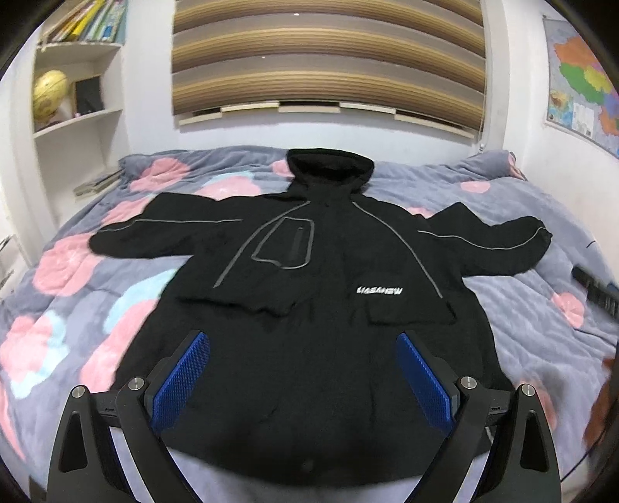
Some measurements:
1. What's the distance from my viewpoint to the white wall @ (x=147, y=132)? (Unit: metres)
About 0.815 meters
